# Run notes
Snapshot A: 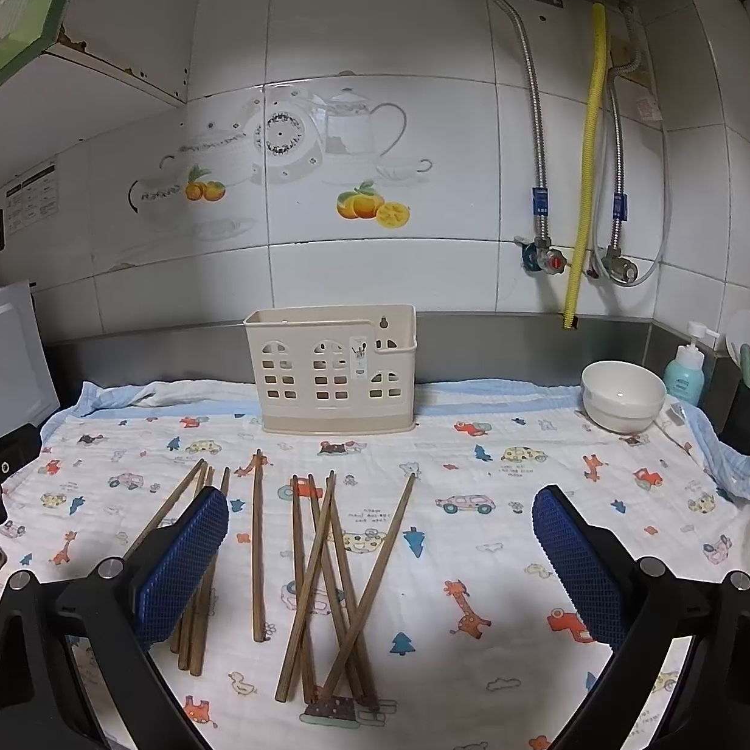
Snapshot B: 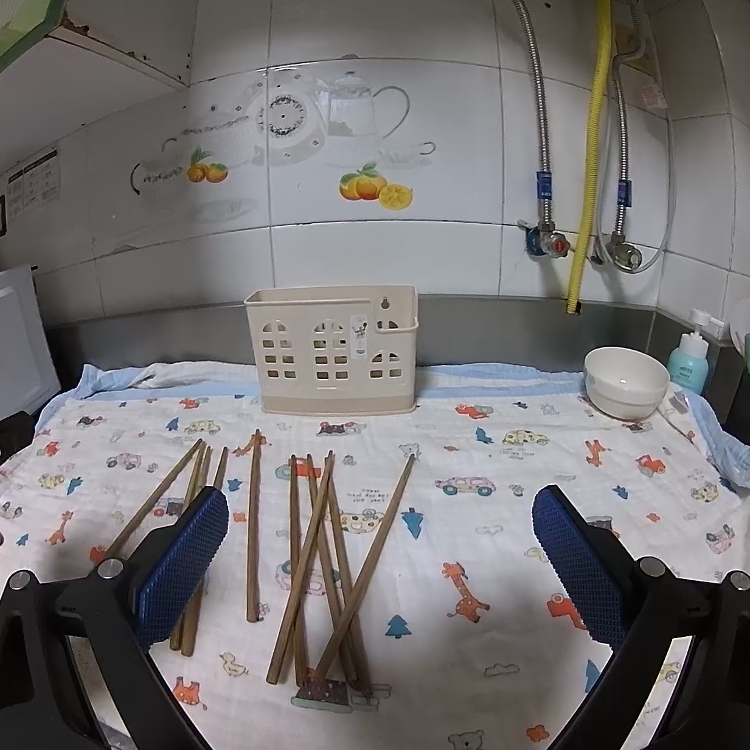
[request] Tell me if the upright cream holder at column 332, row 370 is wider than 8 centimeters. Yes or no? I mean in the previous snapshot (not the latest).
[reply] Yes.
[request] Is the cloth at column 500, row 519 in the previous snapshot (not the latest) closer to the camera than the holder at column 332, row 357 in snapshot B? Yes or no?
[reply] Yes.
